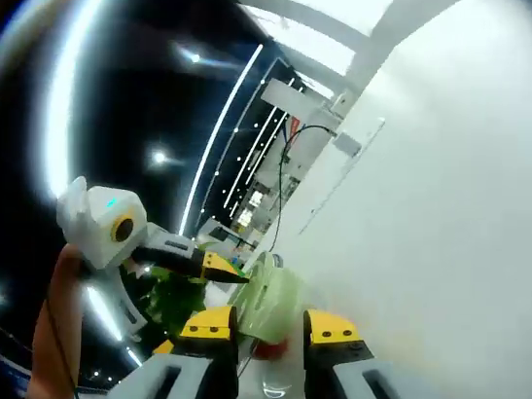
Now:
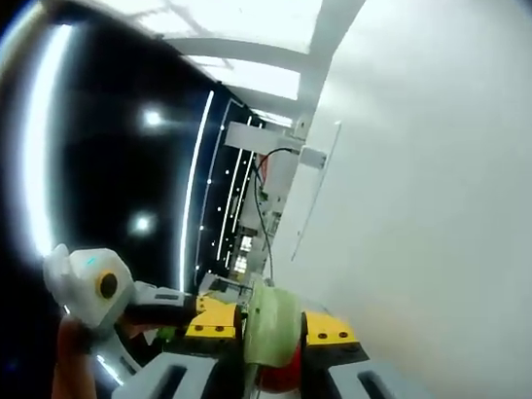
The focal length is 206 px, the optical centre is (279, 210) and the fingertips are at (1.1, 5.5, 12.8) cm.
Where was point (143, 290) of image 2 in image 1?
[154, 234]
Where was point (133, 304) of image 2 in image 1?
[142, 246]
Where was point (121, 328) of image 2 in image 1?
[124, 268]
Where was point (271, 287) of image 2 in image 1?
[280, 268]
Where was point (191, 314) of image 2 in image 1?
[195, 268]
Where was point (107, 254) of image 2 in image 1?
[130, 199]
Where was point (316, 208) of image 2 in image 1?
[337, 195]
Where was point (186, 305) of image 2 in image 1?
[193, 258]
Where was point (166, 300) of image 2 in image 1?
[176, 248]
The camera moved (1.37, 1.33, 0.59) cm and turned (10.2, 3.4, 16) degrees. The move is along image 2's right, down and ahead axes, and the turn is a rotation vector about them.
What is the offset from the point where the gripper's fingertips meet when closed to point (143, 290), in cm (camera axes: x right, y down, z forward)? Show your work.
Match in image 1: (154, 234)
Lens distortion: too large to triangulate
Depth ≈ 17.6 cm
Right of the camera ≈ -14.8 cm
Down from the camera ≈ 8.7 cm
Offset = (right, down, depth) − fingertips = (-14.8, 8.7, 17.6) − (1.1, 5.5, 12.8) = (-15.9, 3.2, 4.8) cm
Between the fingers? no
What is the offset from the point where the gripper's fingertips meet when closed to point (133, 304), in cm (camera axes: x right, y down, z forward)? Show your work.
Match in image 1: (142, 246)
Lens distortion: too large to triangulate
Depth ≈ 15.6 cm
Right of the camera ≈ -14.9 cm
Down from the camera ≈ 9.6 cm
Offset = (right, down, depth) − fingertips = (-14.9, 9.6, 15.6) − (1.1, 5.5, 12.8) = (-16.0, 4.1, 2.8) cm
Between the fingers? no
